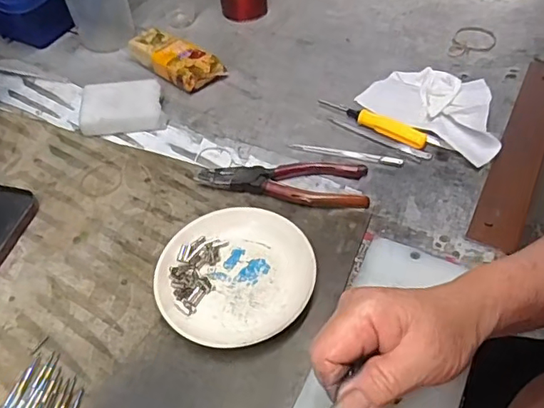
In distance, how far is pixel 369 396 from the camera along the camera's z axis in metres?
0.252

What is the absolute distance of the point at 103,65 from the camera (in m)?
0.599

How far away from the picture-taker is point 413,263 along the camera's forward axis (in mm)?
396

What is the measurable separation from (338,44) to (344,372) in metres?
0.435

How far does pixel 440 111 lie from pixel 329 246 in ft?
0.615

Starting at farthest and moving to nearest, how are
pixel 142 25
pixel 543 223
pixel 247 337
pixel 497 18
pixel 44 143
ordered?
pixel 543 223, pixel 142 25, pixel 497 18, pixel 44 143, pixel 247 337

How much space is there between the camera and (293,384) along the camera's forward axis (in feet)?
1.149

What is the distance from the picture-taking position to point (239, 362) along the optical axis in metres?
0.362

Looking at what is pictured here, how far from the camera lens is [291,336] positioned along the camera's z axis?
37.2 centimetres

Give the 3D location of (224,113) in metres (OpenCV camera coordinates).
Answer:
(-0.050, -0.094, 0.537)

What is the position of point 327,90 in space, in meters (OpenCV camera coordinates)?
(0.059, -0.121, 0.550)

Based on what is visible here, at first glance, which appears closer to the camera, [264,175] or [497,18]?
[264,175]

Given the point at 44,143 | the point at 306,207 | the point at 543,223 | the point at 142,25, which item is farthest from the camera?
the point at 543,223

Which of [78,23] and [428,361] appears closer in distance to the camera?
[428,361]

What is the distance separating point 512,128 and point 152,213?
0.343 meters

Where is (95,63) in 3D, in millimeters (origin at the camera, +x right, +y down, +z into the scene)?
(-206, -165, 604)

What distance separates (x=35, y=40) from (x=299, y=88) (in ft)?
1.096

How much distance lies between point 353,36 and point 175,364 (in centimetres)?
42.5

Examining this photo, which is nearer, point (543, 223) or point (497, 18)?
point (497, 18)

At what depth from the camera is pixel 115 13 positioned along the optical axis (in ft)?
2.056

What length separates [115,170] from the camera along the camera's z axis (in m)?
0.492

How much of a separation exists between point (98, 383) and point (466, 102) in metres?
0.393

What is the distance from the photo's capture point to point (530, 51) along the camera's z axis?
55.5cm
